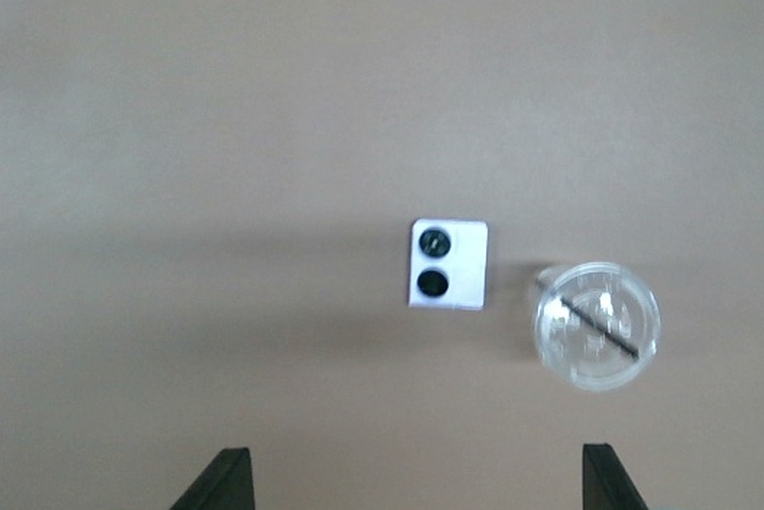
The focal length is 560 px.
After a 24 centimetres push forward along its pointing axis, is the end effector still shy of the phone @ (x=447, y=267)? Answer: yes
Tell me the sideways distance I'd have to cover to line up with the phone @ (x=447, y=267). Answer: right 0.7 centimetres
